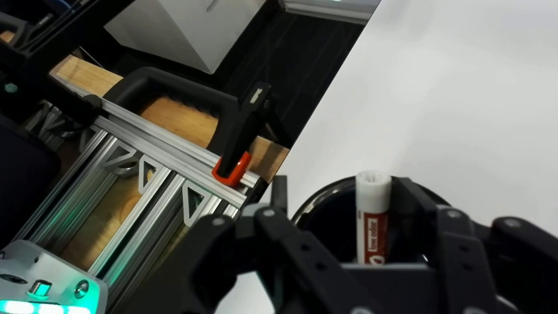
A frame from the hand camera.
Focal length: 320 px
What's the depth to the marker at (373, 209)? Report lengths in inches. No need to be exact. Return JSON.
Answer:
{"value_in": 7}
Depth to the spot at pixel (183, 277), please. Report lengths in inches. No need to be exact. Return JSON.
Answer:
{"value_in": 3}
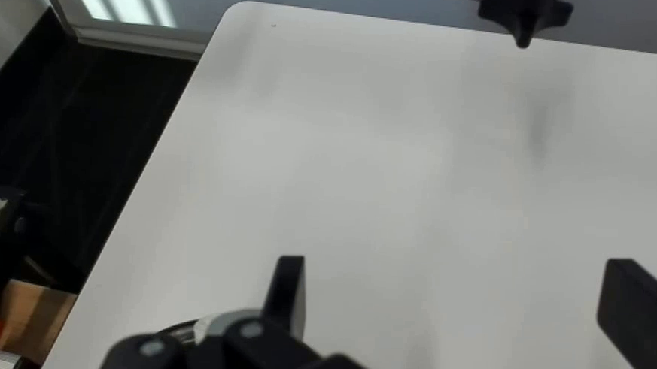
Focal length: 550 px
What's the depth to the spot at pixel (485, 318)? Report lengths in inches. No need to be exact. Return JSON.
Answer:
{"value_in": 12}
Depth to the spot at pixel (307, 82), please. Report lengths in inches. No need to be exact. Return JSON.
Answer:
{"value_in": 16}
